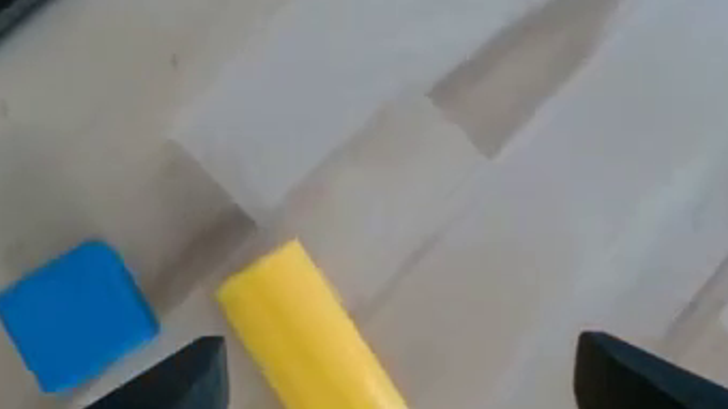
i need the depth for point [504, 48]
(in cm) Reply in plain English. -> In camera coordinates, point [504, 48] has a depth of 24.3 centimeters.
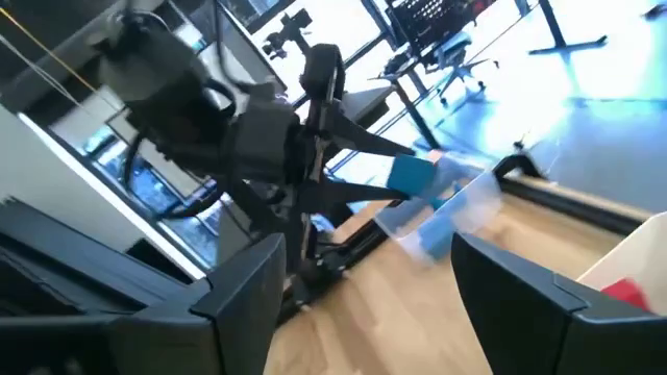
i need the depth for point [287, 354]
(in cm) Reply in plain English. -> In camera coordinates, point [287, 354] has a depth of 61.0 centimeters.
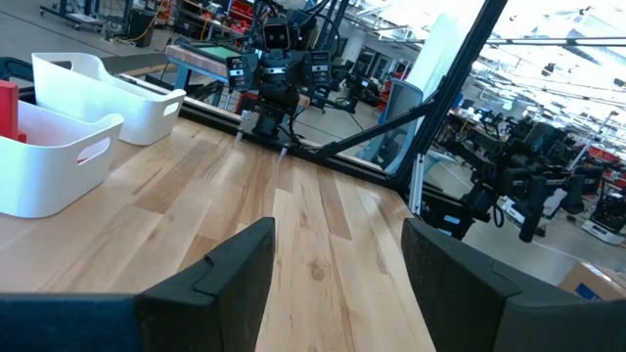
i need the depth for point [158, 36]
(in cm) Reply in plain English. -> In camera coordinates, point [158, 36] has a depth of 440.7 centimeters.
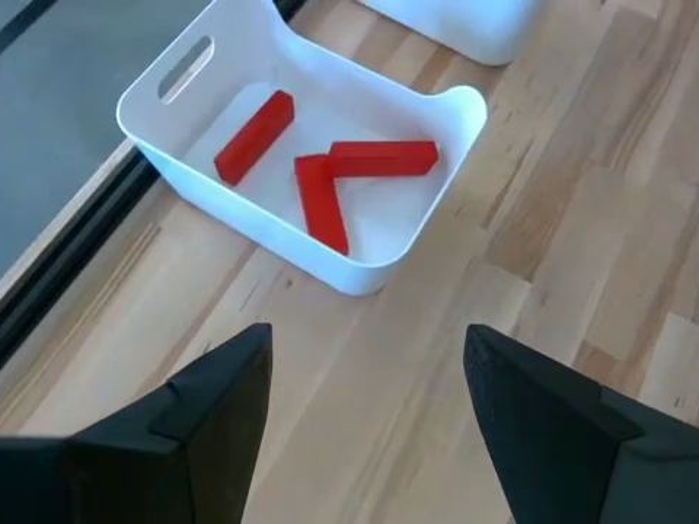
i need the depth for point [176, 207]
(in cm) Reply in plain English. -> In camera coordinates, point [176, 207] has a depth of 34.4 centimeters.
